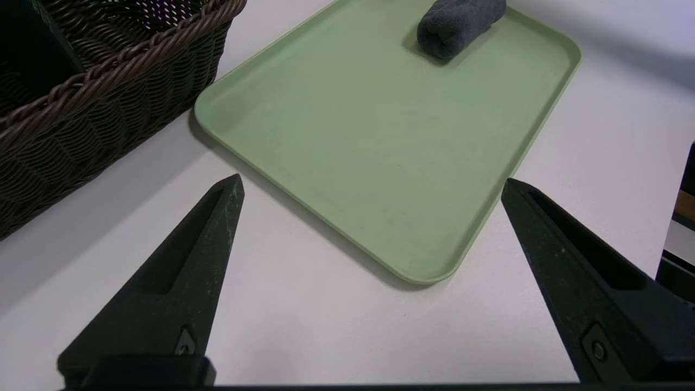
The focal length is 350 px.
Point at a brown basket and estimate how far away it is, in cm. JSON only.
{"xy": [148, 42], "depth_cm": 22.3}
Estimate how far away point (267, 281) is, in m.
0.26
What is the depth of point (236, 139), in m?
0.31
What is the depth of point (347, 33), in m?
0.40
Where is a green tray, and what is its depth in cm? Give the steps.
Pixel: (389, 133)
Opposite edges: (282, 37), (512, 174)
Span in the image = sqrt((512 - 282)^2 + (174 - 37)^2) = 268 px
Real span ≈ 27.2 cm
Distance from the camera = focal length * real span / span in the image = 350 * 27.2 / 268 = 35.5 cm
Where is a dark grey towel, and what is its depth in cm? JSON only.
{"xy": [457, 19], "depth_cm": 35.6}
